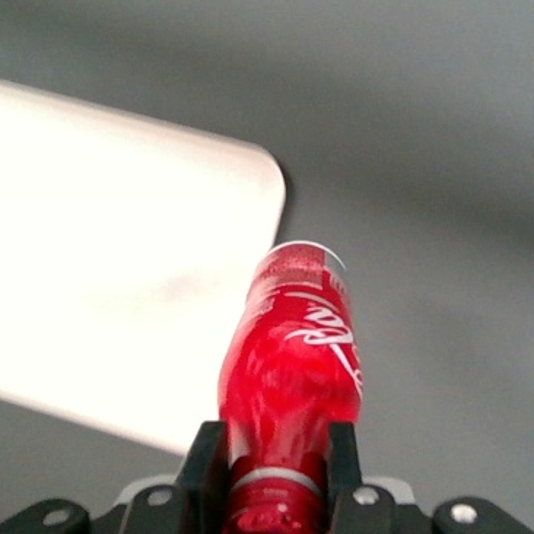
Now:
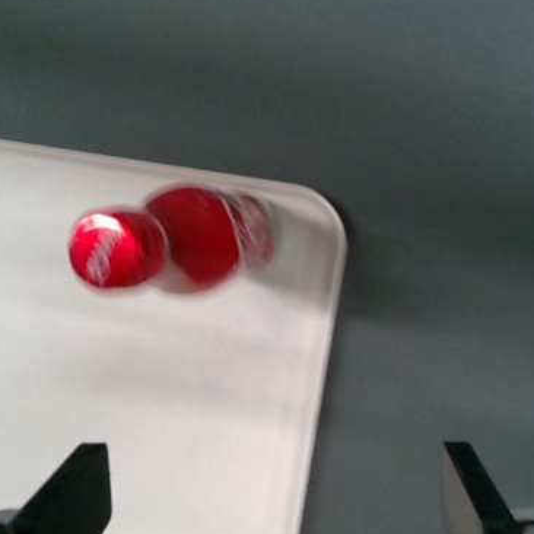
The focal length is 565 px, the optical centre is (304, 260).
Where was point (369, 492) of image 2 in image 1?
hidden
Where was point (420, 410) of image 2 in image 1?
hidden
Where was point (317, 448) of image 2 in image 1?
hidden
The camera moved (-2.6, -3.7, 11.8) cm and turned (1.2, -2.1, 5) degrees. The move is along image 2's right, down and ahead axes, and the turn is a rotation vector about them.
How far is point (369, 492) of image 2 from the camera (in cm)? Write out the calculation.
Match in image 1: hidden, so can't triangulate
Estimated depth ~ 37.3 cm
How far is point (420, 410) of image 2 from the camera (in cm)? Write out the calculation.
Match in image 1: hidden, so can't triangulate
Estimated depth ~ 36.6 cm
